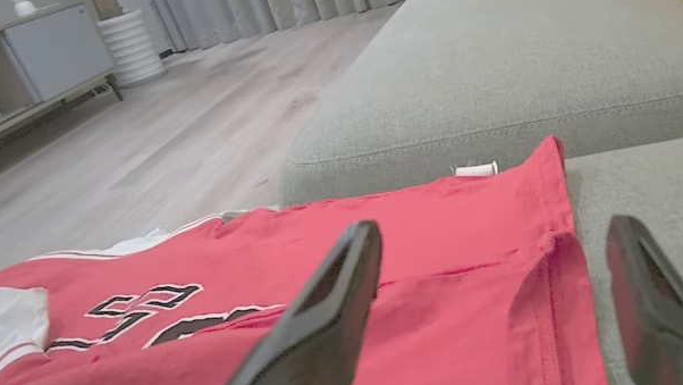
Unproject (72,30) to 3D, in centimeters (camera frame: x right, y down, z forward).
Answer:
(-120.4, -74.7, 291.9)

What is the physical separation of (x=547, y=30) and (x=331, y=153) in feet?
1.046

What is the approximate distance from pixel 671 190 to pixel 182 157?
1833mm

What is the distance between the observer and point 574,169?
1.154 ft

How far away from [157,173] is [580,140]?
1.592 metres

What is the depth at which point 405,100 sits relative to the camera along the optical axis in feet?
2.095

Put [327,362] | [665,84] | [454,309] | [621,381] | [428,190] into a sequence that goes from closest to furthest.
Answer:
1. [327,362]
2. [621,381]
3. [454,309]
4. [428,190]
5. [665,84]

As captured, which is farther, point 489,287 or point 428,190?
point 428,190

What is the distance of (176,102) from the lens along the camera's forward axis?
2757 mm

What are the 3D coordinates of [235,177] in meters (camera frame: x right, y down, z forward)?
(-0.278, -0.041, 1.650)

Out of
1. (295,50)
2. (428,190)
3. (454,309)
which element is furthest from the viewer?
(295,50)

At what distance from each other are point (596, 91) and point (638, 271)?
1.638ft

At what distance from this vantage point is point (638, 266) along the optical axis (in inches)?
3.32

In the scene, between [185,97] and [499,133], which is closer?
[499,133]

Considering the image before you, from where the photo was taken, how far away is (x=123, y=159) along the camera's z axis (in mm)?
2168

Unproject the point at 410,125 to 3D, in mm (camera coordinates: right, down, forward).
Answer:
(73, -72, 599)

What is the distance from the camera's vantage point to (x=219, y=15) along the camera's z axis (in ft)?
13.048

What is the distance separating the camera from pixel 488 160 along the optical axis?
0.553m

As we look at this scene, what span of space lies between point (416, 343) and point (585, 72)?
43.3cm

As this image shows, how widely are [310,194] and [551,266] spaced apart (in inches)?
16.29

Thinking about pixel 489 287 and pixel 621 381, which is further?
pixel 489 287

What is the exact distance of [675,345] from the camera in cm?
6.9

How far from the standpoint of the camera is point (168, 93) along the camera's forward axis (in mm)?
2999
